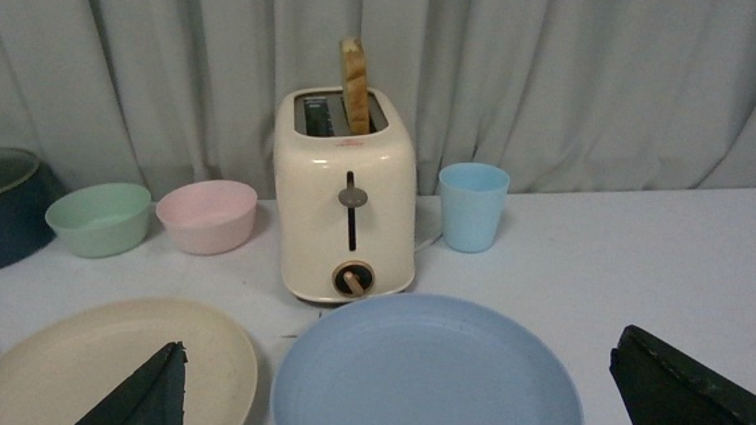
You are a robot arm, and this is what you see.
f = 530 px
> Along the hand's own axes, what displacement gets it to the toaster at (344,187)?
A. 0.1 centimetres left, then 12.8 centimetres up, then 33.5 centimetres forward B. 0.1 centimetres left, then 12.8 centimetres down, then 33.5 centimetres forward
B.
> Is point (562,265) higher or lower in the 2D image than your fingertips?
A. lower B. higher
B.
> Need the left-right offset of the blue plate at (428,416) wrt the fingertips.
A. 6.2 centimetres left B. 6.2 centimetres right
B.
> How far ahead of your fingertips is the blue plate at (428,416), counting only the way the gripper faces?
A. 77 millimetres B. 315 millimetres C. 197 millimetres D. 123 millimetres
C.
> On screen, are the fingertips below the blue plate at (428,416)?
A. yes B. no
B.
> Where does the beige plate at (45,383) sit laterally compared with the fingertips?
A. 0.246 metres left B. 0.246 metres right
A.
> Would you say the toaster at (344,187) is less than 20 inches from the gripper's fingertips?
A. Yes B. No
A.
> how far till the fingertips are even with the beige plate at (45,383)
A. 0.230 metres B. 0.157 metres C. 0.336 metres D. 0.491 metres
A.
